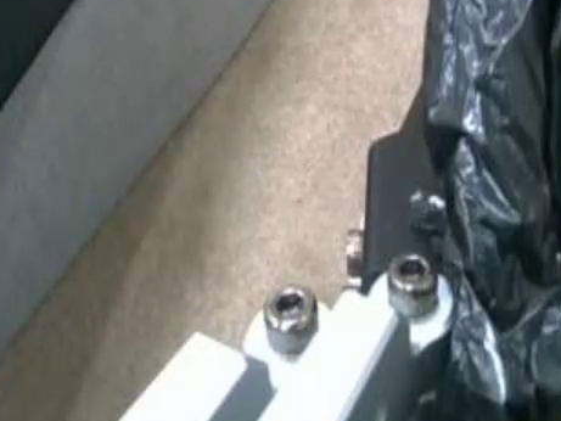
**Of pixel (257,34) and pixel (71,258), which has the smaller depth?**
Pixel (71,258)

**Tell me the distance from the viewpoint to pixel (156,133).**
Approx. 64.0 cm

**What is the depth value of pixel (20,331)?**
Approx. 55.4 cm

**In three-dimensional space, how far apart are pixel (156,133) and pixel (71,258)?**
Approx. 12.2 cm

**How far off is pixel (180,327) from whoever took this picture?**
Approx. 52.2 cm

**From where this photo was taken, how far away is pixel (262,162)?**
Approx. 58.9 cm

